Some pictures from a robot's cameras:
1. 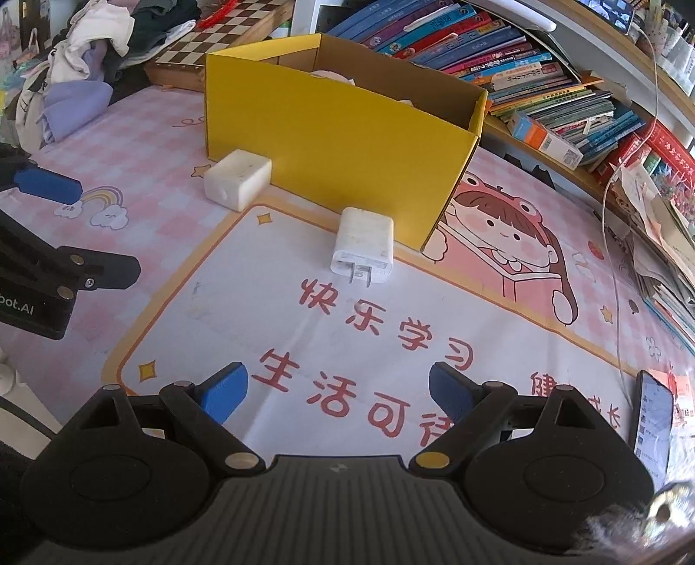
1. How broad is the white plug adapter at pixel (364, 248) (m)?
~0.042 m
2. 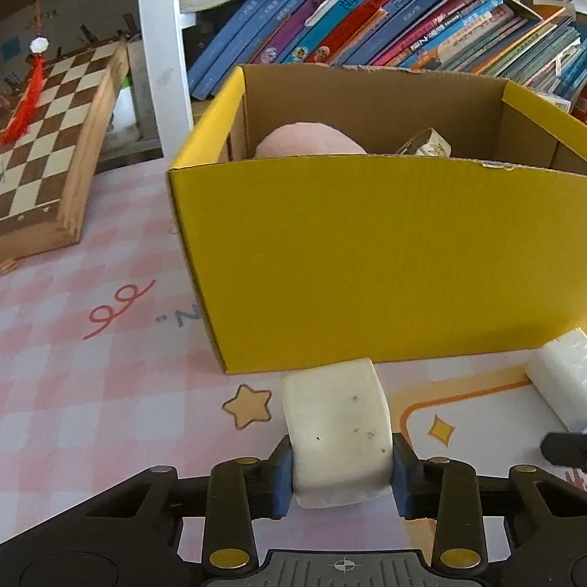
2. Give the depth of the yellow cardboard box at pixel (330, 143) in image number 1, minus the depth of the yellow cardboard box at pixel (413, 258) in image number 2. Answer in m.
0.078 m
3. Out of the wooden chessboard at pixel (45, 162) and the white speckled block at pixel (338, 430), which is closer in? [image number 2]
the white speckled block
